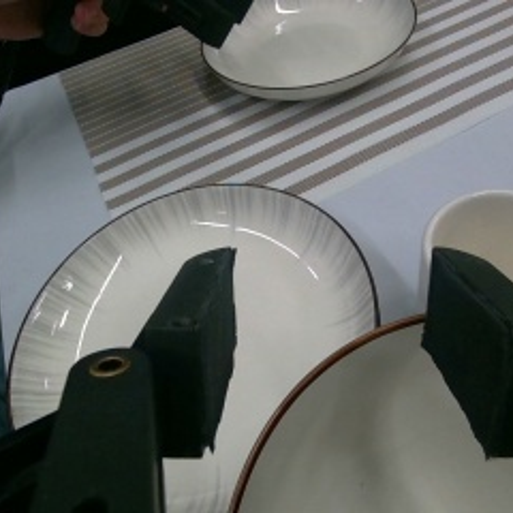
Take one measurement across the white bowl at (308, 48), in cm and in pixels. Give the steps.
Actual size ≈ 16.4 cm
Opposite edges: (204, 50), (400, 50)
Size in pixels = 400 − 204 = 196 px
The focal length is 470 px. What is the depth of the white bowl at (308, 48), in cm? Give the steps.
Distance = focal length × actual size ÷ size in pixels = 470 × 16.4 ÷ 196 = 39.3 cm
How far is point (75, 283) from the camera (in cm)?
26.2
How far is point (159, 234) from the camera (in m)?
0.281
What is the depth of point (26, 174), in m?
0.379
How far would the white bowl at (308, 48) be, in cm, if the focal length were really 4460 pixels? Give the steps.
Distance = focal length × actual size ÷ size in pixels = 4460 × 16.4 ÷ 196 = 373.2 cm
